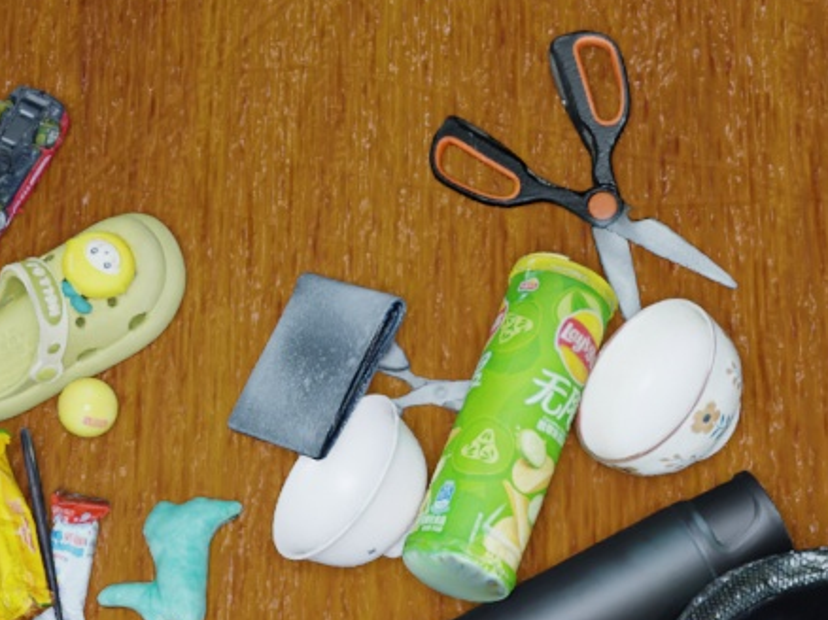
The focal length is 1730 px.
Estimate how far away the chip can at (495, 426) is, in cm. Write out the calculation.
Opposite edges: (578, 264), (446, 596)
Physical size across the line of sight ~ 22.2 cm
Size in the image = sqrt((578 - 446)**2 + (596 - 264)**2) = 357 px
Distance from the camera = focal length * physical size / size in the image = 1730 * 22.2 / 357 = 107.6 cm
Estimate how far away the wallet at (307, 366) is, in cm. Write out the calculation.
Opposite edges: (358, 285), (277, 446)
Physical size across the line of sight ~ 11.9 cm
Size in the image = sqrt((358 - 277)**2 + (446 - 285)**2) = 180 px
Distance from the camera = focal length * physical size / size in the image = 1730 * 11.9 / 180 = 114.4 cm
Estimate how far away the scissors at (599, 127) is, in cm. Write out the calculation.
Opposite edges: (602, 33), (728, 287)
Physical size across the line of sight ~ 19.0 cm
Size in the image = sqrt((728 - 602)**2 + (287 - 33)**2) = 284 px
Distance from the camera = focal length * physical size / size in the image = 1730 * 19.0 / 284 = 115.7 cm
